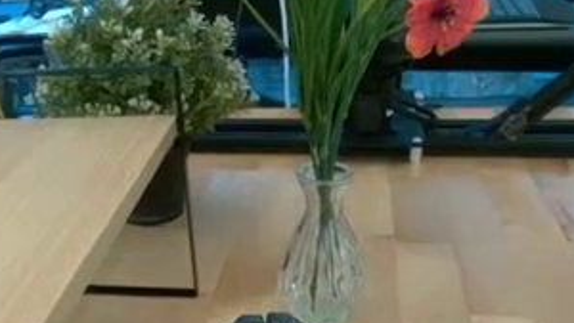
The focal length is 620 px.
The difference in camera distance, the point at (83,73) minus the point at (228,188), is -20.7 centimetres.
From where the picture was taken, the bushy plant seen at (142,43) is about 49.8 centimetres away.
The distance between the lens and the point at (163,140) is 38.6 centimetres.
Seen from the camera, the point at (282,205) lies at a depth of 63.4 centimetres.
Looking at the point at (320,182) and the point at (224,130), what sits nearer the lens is the point at (320,182).
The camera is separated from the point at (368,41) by 37.1 centimetres.
